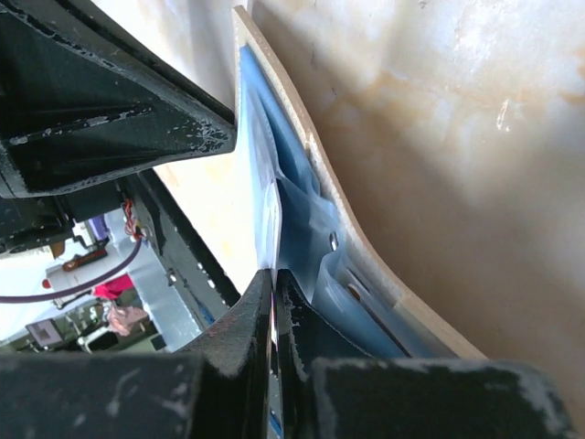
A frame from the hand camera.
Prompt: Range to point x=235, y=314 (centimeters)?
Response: 9.9 centimeters

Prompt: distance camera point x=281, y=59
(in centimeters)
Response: 12.4 centimeters

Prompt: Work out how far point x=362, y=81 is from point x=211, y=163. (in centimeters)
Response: 12.8 centimeters

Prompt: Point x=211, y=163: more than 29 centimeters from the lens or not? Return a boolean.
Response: false

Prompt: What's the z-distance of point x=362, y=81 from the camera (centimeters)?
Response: 9.9 centimeters

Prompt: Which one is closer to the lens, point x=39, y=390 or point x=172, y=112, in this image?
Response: point x=39, y=390

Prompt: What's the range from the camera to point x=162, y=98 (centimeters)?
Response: 14.1 centimeters

